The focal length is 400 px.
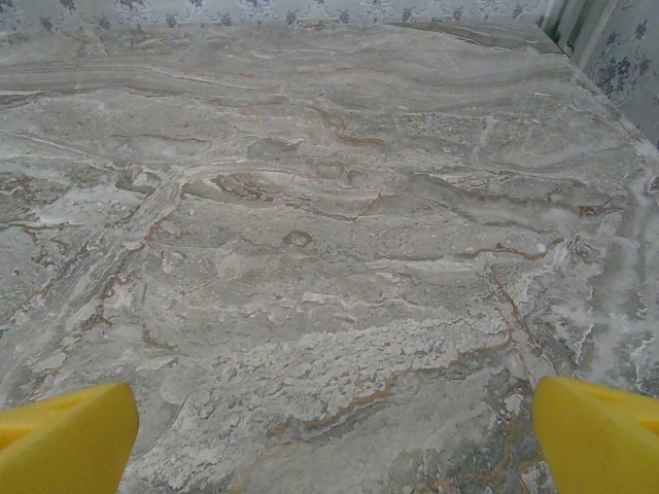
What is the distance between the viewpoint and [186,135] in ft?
0.864

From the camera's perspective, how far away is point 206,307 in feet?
0.593

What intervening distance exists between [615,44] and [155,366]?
18.08 inches

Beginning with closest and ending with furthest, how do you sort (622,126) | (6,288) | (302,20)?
1. (6,288)
2. (622,126)
3. (302,20)

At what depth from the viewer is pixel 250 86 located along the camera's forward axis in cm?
30.4

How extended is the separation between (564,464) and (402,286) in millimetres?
111

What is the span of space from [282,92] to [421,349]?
21.8 cm

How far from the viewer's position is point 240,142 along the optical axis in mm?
259

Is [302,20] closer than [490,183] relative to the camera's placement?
No

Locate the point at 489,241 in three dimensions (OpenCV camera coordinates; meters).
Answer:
(0.082, -0.003, 0.208)

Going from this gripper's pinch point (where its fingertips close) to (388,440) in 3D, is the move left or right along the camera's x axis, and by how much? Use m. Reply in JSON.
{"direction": "right", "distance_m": 0.020}

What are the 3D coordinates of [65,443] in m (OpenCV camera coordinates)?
(-0.047, 0.035, 0.071)

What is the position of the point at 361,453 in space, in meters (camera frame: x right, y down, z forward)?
(0.011, 0.074, 0.143)

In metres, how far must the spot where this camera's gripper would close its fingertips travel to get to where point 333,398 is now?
0.066

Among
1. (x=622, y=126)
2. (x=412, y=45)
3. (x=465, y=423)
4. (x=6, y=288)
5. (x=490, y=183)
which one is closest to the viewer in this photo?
(x=465, y=423)

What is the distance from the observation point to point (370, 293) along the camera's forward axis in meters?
0.186

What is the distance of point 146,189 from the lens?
230 mm

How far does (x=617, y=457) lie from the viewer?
0.068 metres

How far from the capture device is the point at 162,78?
310mm

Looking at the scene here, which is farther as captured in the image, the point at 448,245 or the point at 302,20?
the point at 302,20

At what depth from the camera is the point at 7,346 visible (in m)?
0.168

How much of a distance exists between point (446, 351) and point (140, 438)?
123 mm

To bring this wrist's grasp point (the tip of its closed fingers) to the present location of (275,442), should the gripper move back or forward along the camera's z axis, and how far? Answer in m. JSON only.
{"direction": "forward", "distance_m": 0.052}

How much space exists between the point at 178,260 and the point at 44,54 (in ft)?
0.895

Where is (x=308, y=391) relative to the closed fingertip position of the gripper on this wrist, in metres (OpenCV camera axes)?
(-0.010, 0.021, 0.064)

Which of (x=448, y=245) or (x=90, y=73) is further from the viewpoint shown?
(x=90, y=73)

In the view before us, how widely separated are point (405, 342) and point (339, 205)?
3.41 inches
